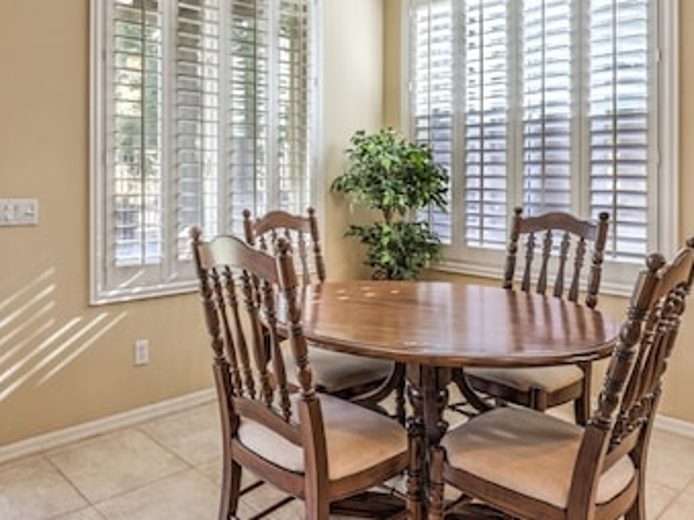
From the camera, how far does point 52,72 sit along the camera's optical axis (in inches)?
103

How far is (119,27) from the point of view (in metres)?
2.84

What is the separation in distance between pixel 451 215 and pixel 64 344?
8.00 feet

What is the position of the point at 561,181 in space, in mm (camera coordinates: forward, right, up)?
(3652, 1140, 449)

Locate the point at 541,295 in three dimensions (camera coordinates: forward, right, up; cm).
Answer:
(279, 77, -13)

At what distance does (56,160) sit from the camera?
270cm

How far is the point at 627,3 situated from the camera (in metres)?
3.33

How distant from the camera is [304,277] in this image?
294 centimetres

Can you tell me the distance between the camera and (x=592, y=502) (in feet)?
5.69

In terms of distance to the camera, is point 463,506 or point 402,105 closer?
point 463,506

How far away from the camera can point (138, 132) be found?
2976 mm

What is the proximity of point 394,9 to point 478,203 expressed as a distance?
4.76 ft

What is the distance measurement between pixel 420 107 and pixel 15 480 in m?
3.12

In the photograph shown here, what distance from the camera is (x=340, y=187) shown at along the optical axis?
3.97 metres

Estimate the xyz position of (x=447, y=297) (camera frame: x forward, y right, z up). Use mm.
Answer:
(2601, 371, -134)

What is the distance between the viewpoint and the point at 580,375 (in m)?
2.65

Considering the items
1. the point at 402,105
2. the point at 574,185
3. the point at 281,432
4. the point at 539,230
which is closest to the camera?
the point at 281,432

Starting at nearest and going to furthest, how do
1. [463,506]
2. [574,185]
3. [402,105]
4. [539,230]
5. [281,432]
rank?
1. [281,432]
2. [463,506]
3. [539,230]
4. [574,185]
5. [402,105]

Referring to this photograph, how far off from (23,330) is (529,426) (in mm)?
2062

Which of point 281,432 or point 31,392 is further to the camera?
point 31,392

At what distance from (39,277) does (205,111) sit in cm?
121

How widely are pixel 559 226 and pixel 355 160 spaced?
1431 millimetres

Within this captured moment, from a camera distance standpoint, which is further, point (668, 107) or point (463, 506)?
point (668, 107)
